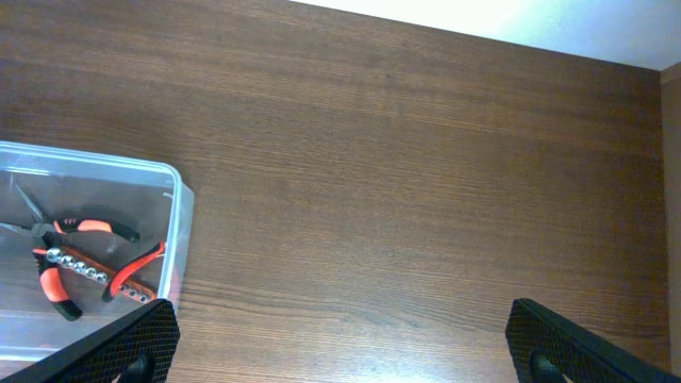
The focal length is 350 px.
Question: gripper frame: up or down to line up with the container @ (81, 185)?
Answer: Down.

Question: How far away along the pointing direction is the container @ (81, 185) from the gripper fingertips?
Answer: Roughly 11.8 inches.

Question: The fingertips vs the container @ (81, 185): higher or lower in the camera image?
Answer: Lower.

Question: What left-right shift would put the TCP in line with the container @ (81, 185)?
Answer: Left: 12.1 inches.

